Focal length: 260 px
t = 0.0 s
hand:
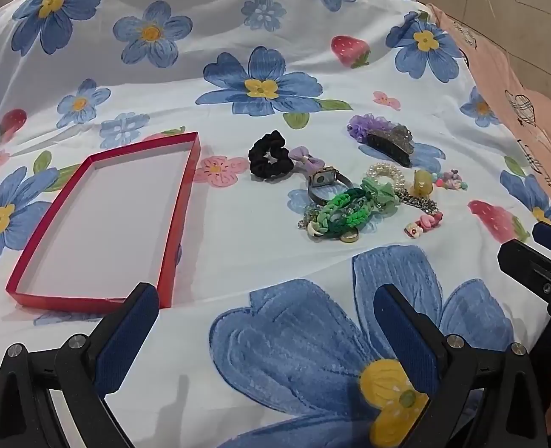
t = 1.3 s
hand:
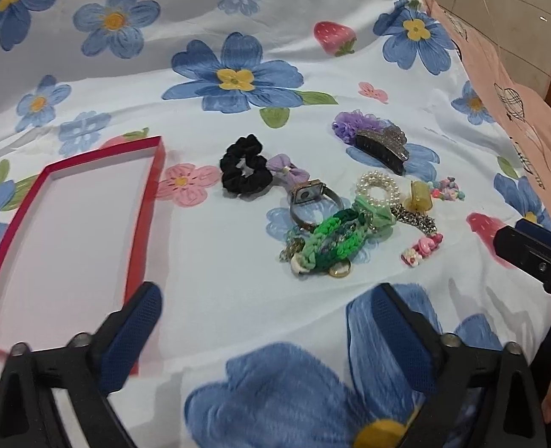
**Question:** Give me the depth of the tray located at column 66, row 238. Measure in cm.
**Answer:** 22.7

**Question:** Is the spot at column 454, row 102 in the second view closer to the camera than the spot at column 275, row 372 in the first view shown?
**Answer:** no

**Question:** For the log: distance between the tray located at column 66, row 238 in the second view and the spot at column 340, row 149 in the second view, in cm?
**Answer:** 37.0

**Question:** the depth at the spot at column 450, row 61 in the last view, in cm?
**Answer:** 48.2

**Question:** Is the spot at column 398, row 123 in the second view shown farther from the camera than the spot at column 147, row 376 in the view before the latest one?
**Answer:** yes

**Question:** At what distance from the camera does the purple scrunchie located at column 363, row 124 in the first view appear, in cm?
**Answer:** 41.5

